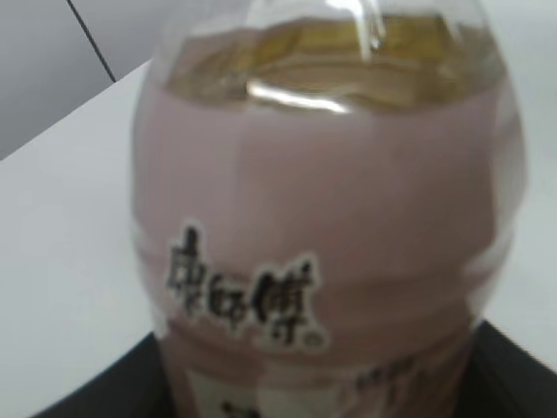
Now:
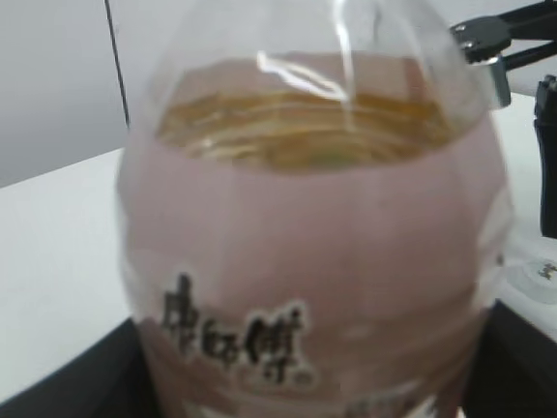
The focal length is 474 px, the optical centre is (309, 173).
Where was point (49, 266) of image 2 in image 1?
[60, 235]
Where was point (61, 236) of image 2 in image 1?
[62, 204]
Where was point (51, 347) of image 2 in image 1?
[82, 309]
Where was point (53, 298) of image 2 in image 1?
[72, 264]
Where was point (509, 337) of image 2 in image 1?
on the gripper
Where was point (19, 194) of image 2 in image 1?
[12, 170]
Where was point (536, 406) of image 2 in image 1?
on the gripper
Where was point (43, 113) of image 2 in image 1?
[6, 82]
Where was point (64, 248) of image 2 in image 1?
[68, 214]
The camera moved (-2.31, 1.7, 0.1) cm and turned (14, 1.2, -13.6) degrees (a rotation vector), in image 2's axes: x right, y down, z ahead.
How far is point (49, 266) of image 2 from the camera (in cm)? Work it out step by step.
Match in image 1: (60, 235)
Lens distortion: small
Corrected for the turn = (60, 235) rotated by (-14, -1.2, 13.6) degrees = (12, 292)
Disparity in x = 12 − 49 = -37 px
Pixels from centre = 12 − 309 = -297 px
Depth = (focal length × move right − pixels from centre × move ahead) ÷ disparity = (474 × (-2.31) − (-297) × 0.1) ÷ (-37) = (-1094.94 − (-29.7)) ÷ (-37) = -1065.24 ÷ (-37) = 28.8 cm
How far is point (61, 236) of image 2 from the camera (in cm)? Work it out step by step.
Match in image 1: (62, 204)
Lens distortion: small
Corrected for the turn = (62, 204) rotated by (-14, -1.2, 13.6) degrees = (27, 260)
Disparity in x = 27 − 61 = -34 px
Pixels from centre = 27 − 309 = -282 px
Depth = (focal length × move right − pixels from centre × move ahead) ÷ disparity = (474 × (-2.31) − (-282) × 0.1) ÷ (-34) = (-1094.94 − (-28.2)) ÷ (-34) = -1066.74 ÷ (-34) = 31.4 cm
